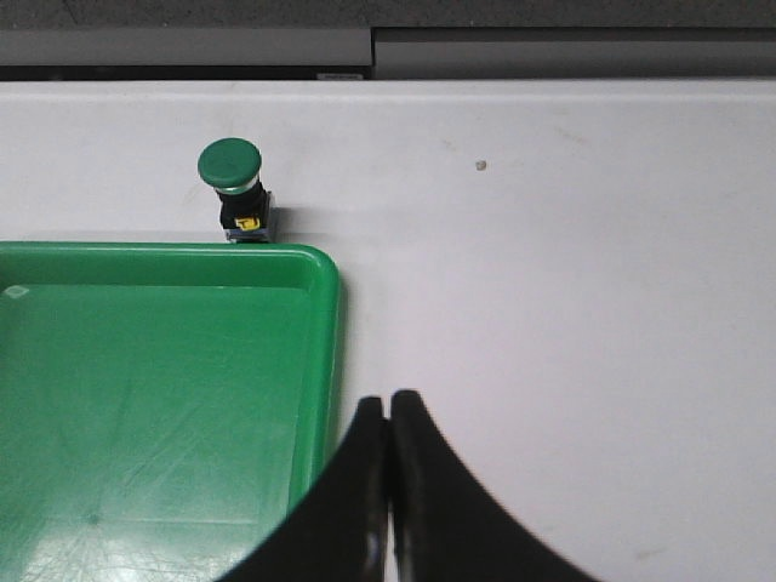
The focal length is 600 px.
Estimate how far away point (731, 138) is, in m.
0.466
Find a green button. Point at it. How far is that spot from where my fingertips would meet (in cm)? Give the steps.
Where the fingertips would meet: at (399, 440), depth ≈ 11.7 cm
Green button: at (230, 163), depth ≈ 36.2 cm
Forward = object depth - fingertip depth = 36.2 - 11.7 = 24.5 cm
Right of the fingertips ≈ -9.5 cm
Down from the fingertips ≈ -10.1 cm
Distance = sqrt(forward^2 + right^2 + down^2) = sqrt(24.5^2 + (-9.5)^2 + (-10.1)^2) = 28.2 cm
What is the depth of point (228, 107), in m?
0.493
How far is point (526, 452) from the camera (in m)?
0.347
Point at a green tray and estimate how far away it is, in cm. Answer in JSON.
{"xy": [167, 369], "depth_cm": 37.5}
